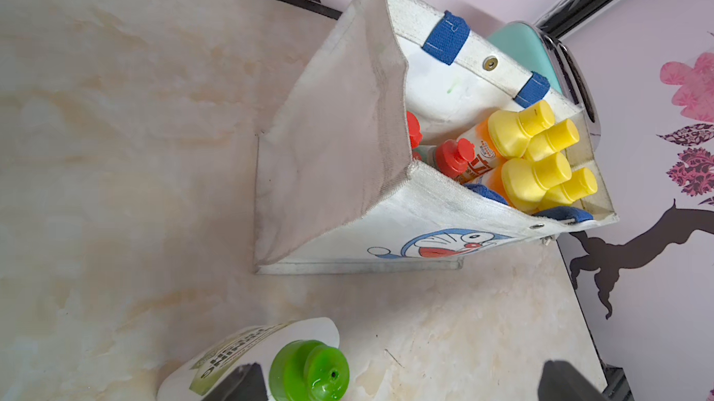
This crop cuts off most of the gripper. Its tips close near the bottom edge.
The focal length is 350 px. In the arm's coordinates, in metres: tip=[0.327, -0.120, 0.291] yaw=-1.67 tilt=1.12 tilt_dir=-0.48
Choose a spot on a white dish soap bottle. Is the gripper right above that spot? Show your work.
White dish soap bottle: pixel (297, 354)
Going straight down, the gripper lands at: (193, 394)
Error right in the image ≈ 0.010 m
Error up in the image ≈ 0.014 m
Image right, in the arm's axes = (cos(yaw), sin(yaw)) = (cos(-1.67), sin(-1.67)) = (-0.099, -0.995)
Image up, in the arm's axes = (-sin(yaw), cos(yaw)) = (0.995, -0.099)
Move = error right · image right + error up · image up = 0.010 · (-0.099, -0.995) + 0.014 · (0.995, -0.099) = (0.013, -0.011) m
Target = tip + move = (0.327, -0.120) + (0.013, -0.011) = (0.340, -0.131) m
Distance to move = √(0.013² + (-0.011)²) = 0.017 m
Lined up (within 0.02 m)? 0.017 < 0.02, so yes
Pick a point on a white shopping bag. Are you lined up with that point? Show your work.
White shopping bag: pixel (356, 208)
Going straight down, the gripper lands at: (193, 394)
Error right in the image ≈ 0.041 m
Error up in the image ≈ 0.103 m
Image right, in the arm's axes = (cos(yaw), sin(yaw)) = (cos(-1.67), sin(-1.67)) = (-0.099, -0.995)
Image up, in the arm's axes = (-sin(yaw), cos(yaw)) = (0.995, -0.099)
Move = error right · image right + error up · image up = 0.041 · (-0.099, -0.995) + 0.103 · (0.995, -0.099) = (0.098, -0.051) m
Target = tip + move = (0.327, -0.120) + (0.098, -0.051) = (0.425, -0.171) m
Distance to move = √(0.098² + (-0.051)²) = 0.110 m
Lined up (within 0.02 m)? 0.110 ≥ 0.02, so no
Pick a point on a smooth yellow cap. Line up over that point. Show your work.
Smooth yellow cap: pixel (579, 187)
Going straight down, the gripper lands at: (193, 394)
Error right in the image ≈ 0.276 m
Error up in the image ≈ 0.176 m
Image right, in the arm's axes = (cos(yaw), sin(yaw)) = (cos(-1.67), sin(-1.67)) = (-0.099, -0.995)
Image up, in the arm's axes = (-sin(yaw), cos(yaw)) = (0.995, -0.099)
Move = error right · image right + error up · image up = 0.276 · (-0.099, -0.995) + 0.176 · (0.995, -0.099) = (0.148, -0.292) m
Target = tip + move = (0.327, -0.120) + (0.148, -0.292) = (0.475, -0.412) m
Distance to move = √(0.148² + (-0.292)²) = 0.327 m
Already lined up (within 0.02 m)? 0.327 ≥ 0.02, so no
